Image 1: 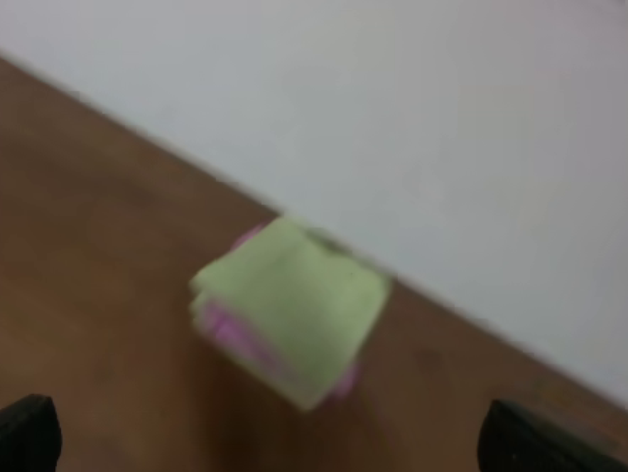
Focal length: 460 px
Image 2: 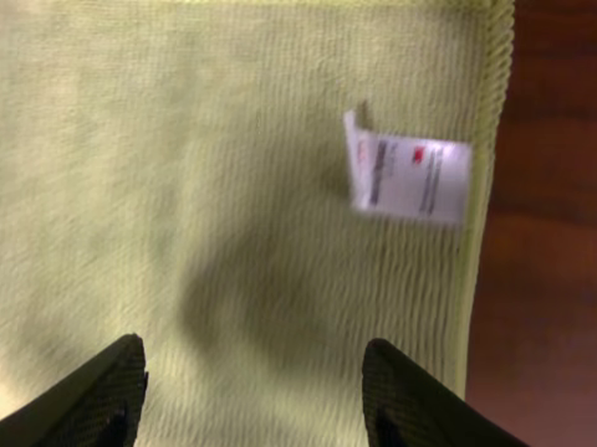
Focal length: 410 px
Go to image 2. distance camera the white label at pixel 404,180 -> 112 mm
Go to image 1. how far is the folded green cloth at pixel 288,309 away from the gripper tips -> 356 mm
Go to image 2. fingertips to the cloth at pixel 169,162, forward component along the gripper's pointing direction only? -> 44 mm
